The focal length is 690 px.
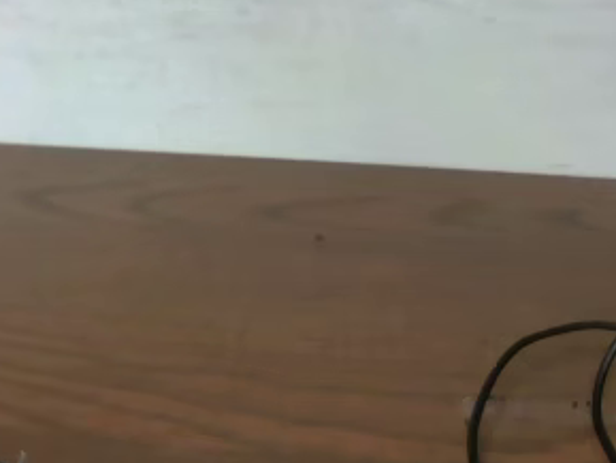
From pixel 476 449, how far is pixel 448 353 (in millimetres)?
78

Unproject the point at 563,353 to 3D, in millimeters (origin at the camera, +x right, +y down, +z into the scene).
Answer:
(145, 69, 378)

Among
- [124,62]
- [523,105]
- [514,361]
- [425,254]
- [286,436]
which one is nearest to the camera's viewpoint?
[286,436]

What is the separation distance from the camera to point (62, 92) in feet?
2.090

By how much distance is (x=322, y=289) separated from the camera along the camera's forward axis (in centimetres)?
44.3

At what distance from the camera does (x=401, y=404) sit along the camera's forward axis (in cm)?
34.5

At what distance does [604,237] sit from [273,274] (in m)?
0.245

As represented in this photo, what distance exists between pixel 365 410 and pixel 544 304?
150 mm

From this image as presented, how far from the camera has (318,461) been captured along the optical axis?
313 mm

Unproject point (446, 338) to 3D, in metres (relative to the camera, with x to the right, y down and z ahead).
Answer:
(0.081, 0.062, 0.393)

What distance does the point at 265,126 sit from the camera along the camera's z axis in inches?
24.32

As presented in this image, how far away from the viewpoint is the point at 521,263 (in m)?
0.465

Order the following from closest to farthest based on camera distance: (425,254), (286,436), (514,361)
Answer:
1. (286,436)
2. (514,361)
3. (425,254)

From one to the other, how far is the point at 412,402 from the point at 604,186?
325 mm

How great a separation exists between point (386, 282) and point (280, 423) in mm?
144

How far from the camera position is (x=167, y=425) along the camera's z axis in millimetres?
338

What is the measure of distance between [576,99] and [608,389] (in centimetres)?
29.6

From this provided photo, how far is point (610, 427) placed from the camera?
326 millimetres

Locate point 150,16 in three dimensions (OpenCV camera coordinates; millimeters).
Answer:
(-128, -176, 589)

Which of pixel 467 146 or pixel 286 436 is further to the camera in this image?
pixel 467 146

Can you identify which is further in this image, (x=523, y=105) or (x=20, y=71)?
(x=20, y=71)

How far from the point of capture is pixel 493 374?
355mm

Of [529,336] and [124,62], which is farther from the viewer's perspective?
[124,62]
